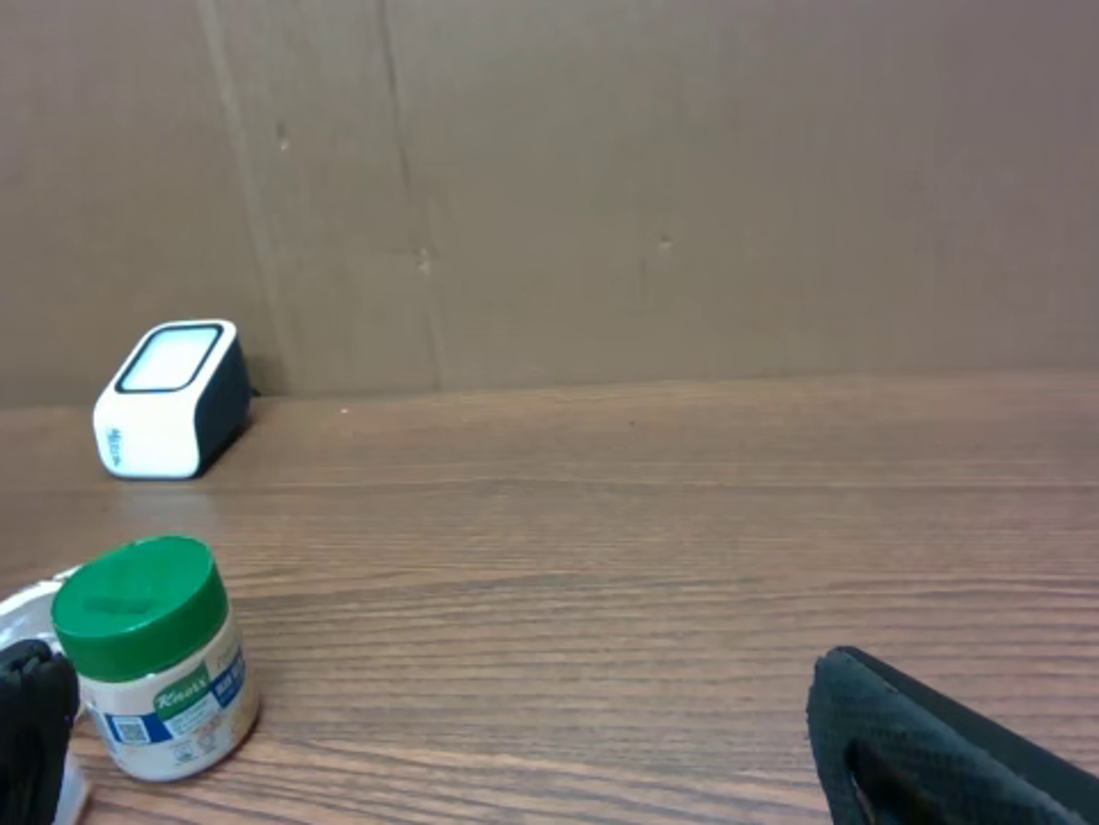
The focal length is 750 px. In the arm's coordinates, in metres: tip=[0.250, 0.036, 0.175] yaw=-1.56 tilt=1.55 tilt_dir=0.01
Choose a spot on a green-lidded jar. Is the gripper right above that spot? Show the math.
Green-lidded jar: at (138, 610)
Where the gripper would land: below the image
Offset right in the image ~ -0.139 m
Offset up in the image ~ 0.156 m
Image right, in the arm's axes = (cos(yaw), sin(yaw)) = (cos(-1.56), sin(-1.56)) = (0.011, -1.000)
Image up, in the arm's axes = (-sin(yaw), cos(yaw)) = (1.000, 0.011)
Move = offset right * image right + offset up * image up = -0.139 * (0.011, -1.000) + 0.156 * (1.000, 0.011) = (0.154, 0.141) m
Goal = tip + move = (0.250, 0.036) + (0.154, 0.141) = (0.404, 0.177) m
Length of the move = sqrt(0.154**2 + 0.141**2) = 0.209 m
Lined up (within 0.02 m)? 0.209 >= 0.02, so no
